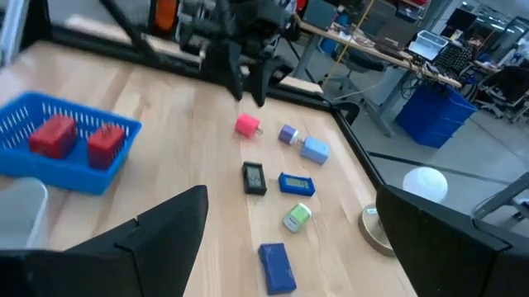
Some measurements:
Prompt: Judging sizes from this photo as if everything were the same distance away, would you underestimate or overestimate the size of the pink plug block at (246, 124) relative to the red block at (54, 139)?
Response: underestimate

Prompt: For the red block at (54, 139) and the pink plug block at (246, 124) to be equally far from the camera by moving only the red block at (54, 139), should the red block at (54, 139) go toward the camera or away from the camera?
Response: away from the camera

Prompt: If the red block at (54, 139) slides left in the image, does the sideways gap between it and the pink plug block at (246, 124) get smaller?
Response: no

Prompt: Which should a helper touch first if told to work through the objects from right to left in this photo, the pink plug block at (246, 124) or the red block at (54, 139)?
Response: the pink plug block

